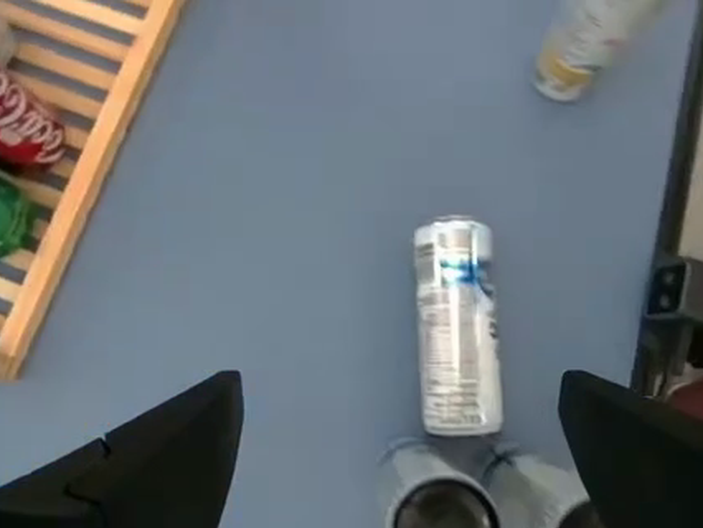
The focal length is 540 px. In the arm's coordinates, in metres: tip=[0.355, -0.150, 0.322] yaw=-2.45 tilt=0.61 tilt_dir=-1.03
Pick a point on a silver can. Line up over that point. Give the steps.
Silver can: pixel (441, 518)
Going straight down, the gripper lands at: (325, 427)
Gap right in the image ≈ 0.050 m
Gap up in the image ≈ -0.046 m
Image right, in the arm's axes = (cos(yaw), sin(yaw)) = (cos(-2.45), sin(-2.45)) = (-0.770, -0.638)
Image up, in the arm's axes = (-sin(yaw), cos(yaw)) = (0.638, -0.770)
Move = gap right * image right + gap up * image up = 0.050 * (-0.770, -0.638) + (-0.046) * (0.638, -0.770) = (-0.068, 0.004) m
Goal = tip + move = (0.355, -0.150) + (-0.068, 0.004) = (0.287, -0.146) m
Length of the move = sqrt((-0.068)^2 + 0.004^2) = 0.068 m
Already lined up (within 0.02 m)? 0.068 >= 0.02, so no
